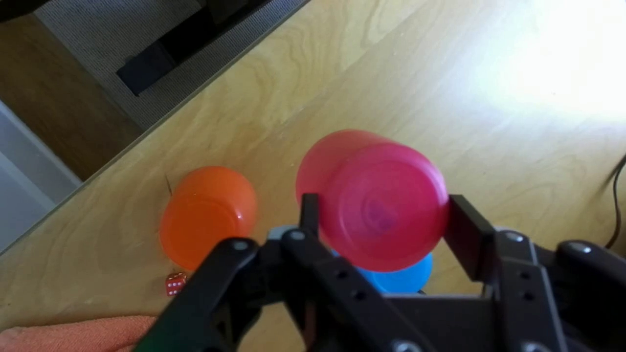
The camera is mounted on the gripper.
Question: How far back from the lens is the pink cup at (381, 181)?
Answer: 15.3 cm

Question: Could you tell me how far apart the pink cup at (381, 181) and point (365, 73) really are?
Answer: 20.4 cm

Question: Calculate the distance from point (555, 271) to point (464, 137).
Answer: 26.3 cm

